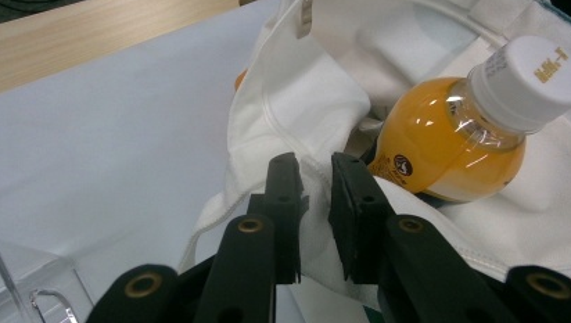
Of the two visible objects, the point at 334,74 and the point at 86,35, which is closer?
the point at 334,74

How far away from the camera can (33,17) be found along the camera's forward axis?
0.294 meters

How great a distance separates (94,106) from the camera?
0.802 ft

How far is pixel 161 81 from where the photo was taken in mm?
264

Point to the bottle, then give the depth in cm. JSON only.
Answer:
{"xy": [449, 139], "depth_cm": 12.0}

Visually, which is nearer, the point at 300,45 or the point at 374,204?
the point at 374,204

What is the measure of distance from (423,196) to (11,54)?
1.175 feet

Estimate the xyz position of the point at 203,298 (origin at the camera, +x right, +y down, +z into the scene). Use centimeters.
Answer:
(-1.4, 2.4, 5.3)

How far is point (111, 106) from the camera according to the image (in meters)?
0.247

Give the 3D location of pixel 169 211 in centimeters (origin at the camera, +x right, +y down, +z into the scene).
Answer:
(-8.4, 3.6, 21.9)

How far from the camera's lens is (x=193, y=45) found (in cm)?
28.8

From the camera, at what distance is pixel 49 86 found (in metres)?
0.245

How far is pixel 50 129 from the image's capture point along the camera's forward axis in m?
0.230

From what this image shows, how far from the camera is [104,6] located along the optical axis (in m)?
0.316

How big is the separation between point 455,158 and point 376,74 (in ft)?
0.346

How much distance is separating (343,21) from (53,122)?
0.231 meters

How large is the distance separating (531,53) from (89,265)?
0.254 meters

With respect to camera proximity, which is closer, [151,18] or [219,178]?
[219,178]
